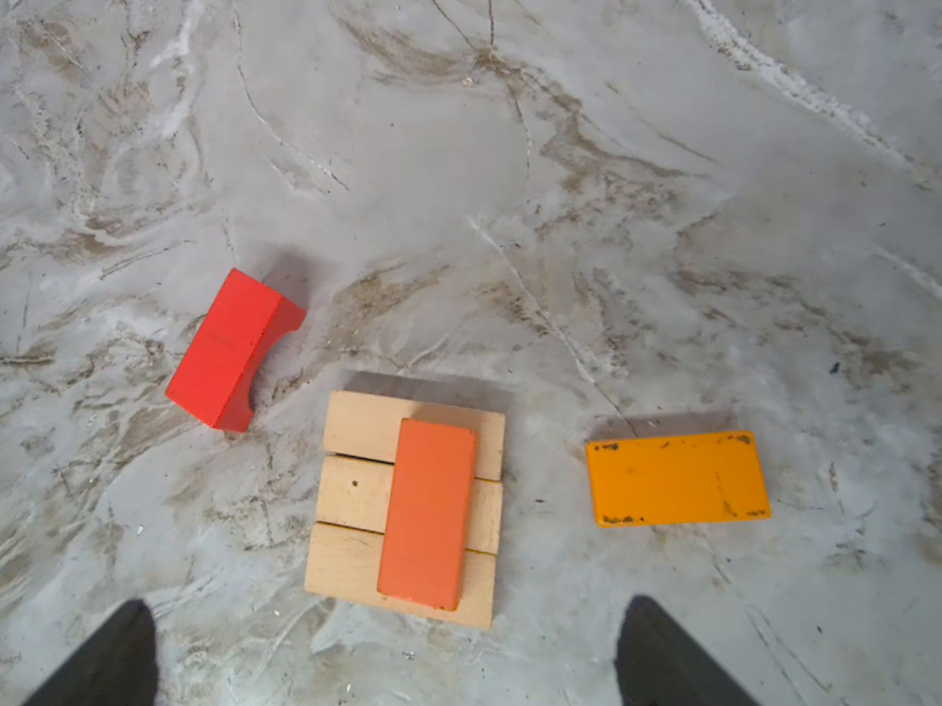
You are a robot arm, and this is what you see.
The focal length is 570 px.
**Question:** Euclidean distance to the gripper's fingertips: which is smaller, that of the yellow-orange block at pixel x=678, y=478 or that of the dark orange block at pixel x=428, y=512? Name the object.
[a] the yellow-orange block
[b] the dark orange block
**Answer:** [b] the dark orange block

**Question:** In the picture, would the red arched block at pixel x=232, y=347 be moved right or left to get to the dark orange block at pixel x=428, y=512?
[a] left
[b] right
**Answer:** [b] right

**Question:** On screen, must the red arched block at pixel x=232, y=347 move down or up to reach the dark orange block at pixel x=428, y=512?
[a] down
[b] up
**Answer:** [a] down

